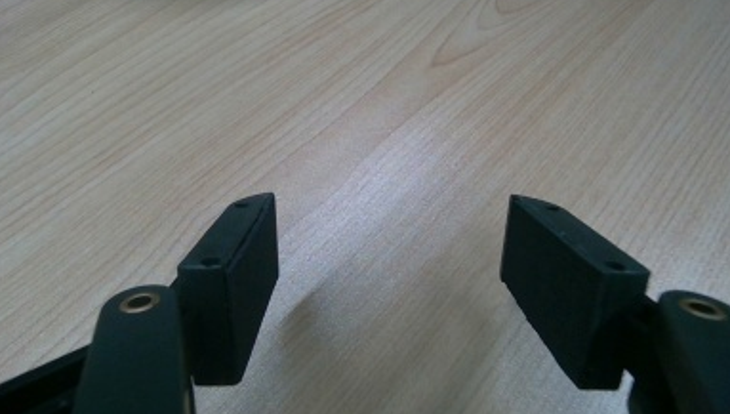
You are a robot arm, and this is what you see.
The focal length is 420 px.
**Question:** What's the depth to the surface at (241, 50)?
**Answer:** 17.3 cm.

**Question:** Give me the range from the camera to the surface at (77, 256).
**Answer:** It's roughly 12.4 cm from the lens.

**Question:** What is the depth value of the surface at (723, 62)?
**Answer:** Depth: 16.3 cm.

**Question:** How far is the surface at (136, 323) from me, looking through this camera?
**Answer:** 6.0 cm, roughly.

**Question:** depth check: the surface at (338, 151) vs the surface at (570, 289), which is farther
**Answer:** The surface at (338, 151) is deeper.

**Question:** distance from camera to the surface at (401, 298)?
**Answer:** Estimated at 11.7 cm.

